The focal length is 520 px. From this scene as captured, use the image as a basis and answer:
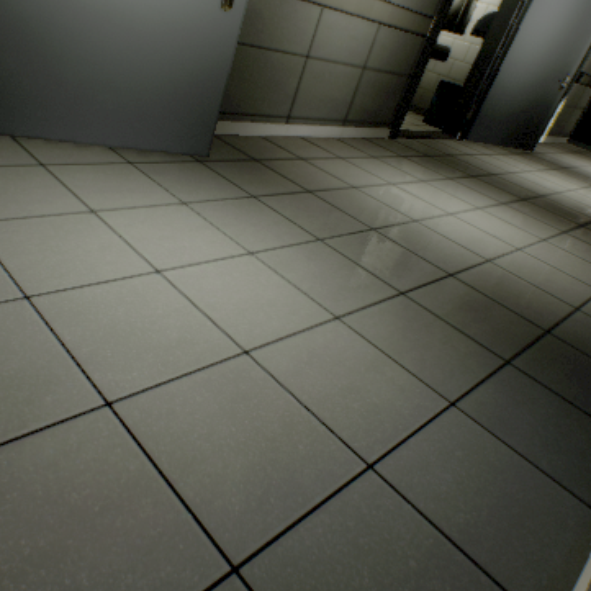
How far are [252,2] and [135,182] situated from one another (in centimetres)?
169

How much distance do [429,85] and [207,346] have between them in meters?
7.25

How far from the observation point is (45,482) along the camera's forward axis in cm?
109

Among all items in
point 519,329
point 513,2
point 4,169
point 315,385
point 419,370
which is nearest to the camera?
point 315,385

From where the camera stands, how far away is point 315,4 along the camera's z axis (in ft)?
12.2

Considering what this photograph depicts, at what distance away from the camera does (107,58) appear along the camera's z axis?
8.17ft

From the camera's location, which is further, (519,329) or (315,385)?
(519,329)

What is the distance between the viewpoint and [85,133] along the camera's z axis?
2.65 metres

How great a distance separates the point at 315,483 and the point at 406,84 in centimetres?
484

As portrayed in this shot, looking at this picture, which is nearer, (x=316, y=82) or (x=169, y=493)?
(x=169, y=493)

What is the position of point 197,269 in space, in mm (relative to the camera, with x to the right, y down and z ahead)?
(-396, -109, 2029)

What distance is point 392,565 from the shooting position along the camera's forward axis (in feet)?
4.07

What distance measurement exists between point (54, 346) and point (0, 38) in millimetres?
1688

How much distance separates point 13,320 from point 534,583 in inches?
58.4

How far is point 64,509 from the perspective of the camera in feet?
3.46

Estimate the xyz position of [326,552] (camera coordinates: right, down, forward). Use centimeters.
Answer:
(6, 55, 120)

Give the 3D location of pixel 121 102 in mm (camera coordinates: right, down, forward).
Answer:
(-942, -1047, 2658)

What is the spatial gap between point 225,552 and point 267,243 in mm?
1538

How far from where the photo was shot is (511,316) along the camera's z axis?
261 cm

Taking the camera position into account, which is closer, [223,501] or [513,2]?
[223,501]

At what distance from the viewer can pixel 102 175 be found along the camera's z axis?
249 cm

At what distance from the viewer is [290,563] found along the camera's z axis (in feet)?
3.77

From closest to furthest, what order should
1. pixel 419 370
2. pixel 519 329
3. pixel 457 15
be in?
1. pixel 419 370
2. pixel 519 329
3. pixel 457 15
